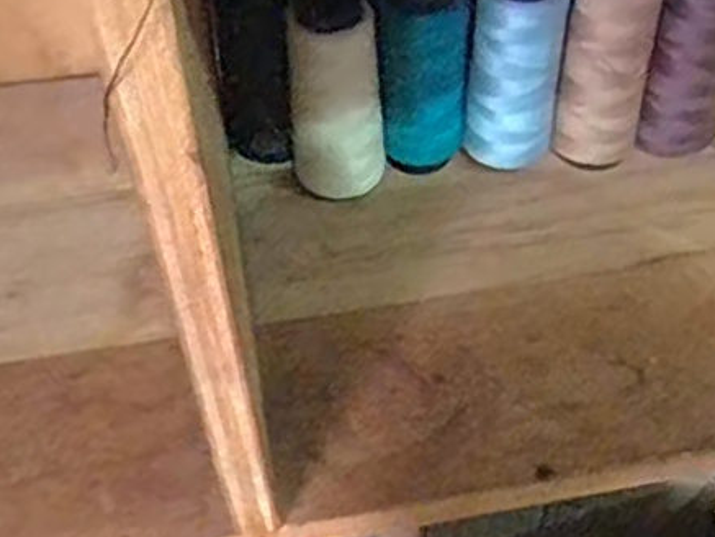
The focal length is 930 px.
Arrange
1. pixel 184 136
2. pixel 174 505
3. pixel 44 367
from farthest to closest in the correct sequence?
pixel 44 367
pixel 174 505
pixel 184 136

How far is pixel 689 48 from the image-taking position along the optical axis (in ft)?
1.482

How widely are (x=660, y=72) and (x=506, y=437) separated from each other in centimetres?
20.7

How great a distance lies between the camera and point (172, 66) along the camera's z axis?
0.208 m

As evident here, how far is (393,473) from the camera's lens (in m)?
0.391

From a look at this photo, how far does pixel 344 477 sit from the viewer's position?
390mm

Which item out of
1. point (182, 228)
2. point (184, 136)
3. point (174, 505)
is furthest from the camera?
point (174, 505)

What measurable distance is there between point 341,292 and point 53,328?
135 mm

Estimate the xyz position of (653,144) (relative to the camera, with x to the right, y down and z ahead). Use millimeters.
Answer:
(164, -68, 503)

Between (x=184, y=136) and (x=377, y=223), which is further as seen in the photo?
(x=377, y=223)

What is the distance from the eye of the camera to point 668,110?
0.483 metres

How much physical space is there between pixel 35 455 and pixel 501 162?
0.269m

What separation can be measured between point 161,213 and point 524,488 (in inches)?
8.56

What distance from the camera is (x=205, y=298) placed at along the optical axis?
26.7 centimetres

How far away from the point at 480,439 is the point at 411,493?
0.128 feet

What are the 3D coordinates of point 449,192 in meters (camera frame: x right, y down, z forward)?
(0.050, -0.041, 0.499)

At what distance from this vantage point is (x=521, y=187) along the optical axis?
500 mm

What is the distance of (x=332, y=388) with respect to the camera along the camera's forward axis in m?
0.417

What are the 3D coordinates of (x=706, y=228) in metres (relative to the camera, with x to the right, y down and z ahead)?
(0.182, -0.021, 0.473)

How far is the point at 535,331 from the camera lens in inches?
17.05

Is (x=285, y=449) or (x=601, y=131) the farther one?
(x=601, y=131)

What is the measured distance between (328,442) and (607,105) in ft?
0.734

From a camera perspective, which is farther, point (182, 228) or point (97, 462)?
point (97, 462)
